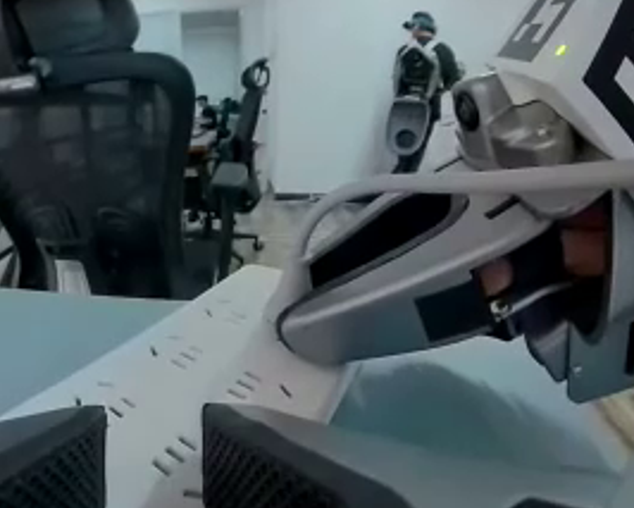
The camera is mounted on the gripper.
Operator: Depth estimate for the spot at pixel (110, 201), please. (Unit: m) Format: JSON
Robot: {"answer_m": 0.573}
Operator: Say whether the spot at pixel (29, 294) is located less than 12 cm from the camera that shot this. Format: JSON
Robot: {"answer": false}
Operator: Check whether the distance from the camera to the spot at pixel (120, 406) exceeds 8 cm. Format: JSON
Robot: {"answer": true}
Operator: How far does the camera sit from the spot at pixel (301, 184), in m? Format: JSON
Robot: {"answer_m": 3.665}
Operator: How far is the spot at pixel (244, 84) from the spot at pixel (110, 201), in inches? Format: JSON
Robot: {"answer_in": 62.8}
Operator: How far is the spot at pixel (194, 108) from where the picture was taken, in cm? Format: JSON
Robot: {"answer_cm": 49.6}
